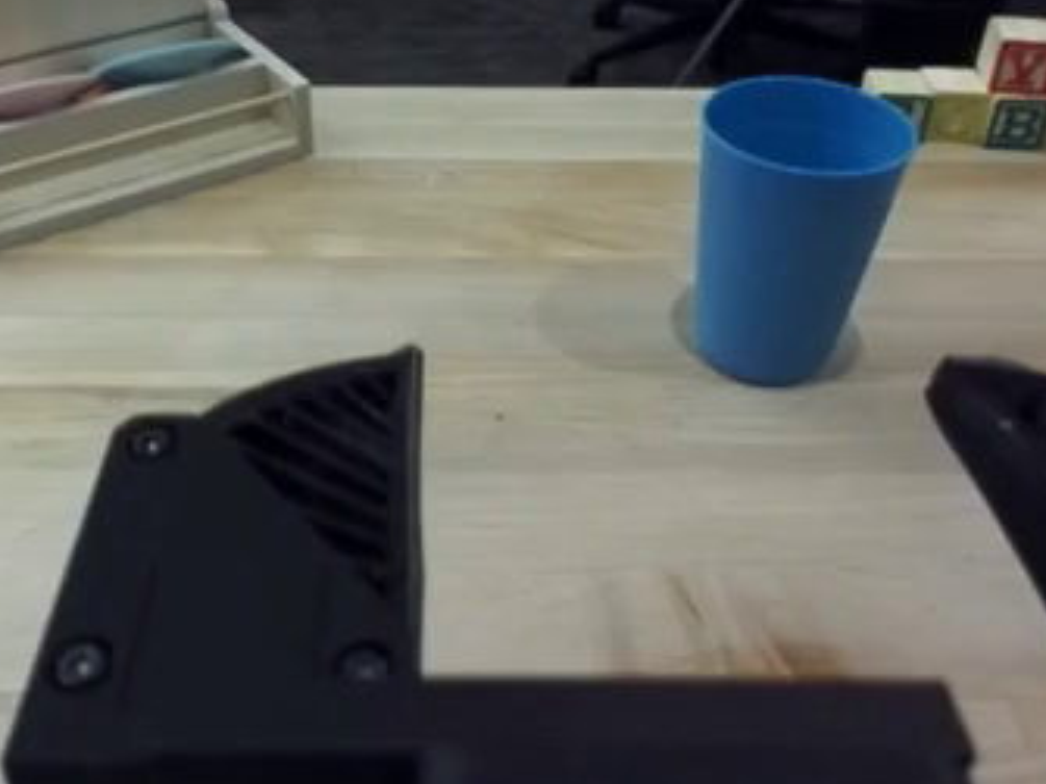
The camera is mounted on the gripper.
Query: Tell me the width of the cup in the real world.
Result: Best guess: 6.3 cm.
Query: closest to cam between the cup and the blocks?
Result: The cup is nearer the lens.
